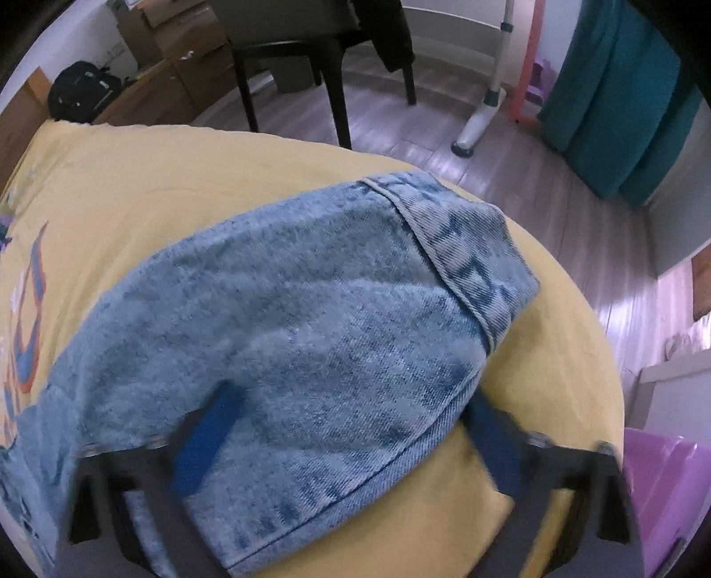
Prompt: Which one is deeper in the image, the point located at (x=311, y=320) or the spot at pixel (x=237, y=174)? Answer in a sentence.
Response: Between the spot at pixel (x=237, y=174) and the point located at (x=311, y=320), the one lying at greater depth is the spot at pixel (x=237, y=174).

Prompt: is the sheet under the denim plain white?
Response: No, it's yellow.

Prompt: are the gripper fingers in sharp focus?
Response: no, they're blurry

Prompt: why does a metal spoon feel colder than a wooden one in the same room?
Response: Metal conducts heat away from your hand faster than wood does.

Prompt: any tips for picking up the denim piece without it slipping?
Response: Pinch a thick seam or the hemmed end and lift slowly so the fabric doesn't slide out.

